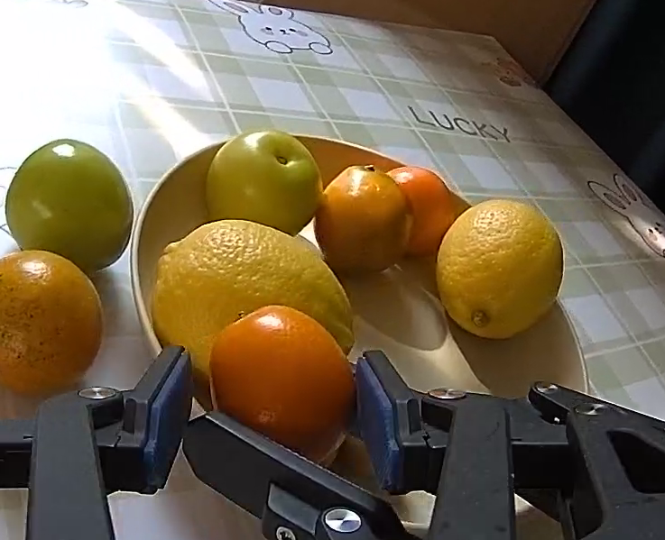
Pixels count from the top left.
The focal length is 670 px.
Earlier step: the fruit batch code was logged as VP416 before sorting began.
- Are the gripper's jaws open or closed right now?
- Apart, with a fruit between them
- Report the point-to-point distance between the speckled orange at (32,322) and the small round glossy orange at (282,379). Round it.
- 8 centimeters
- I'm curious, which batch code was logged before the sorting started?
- VP416
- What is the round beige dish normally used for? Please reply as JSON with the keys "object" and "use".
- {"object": "round beige dish", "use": "holding or serving food"}
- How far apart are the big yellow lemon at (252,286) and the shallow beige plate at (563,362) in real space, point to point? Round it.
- 15 centimeters
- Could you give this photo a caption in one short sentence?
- Colourful fruit sits on and around a round dish on a checked tablecloth.
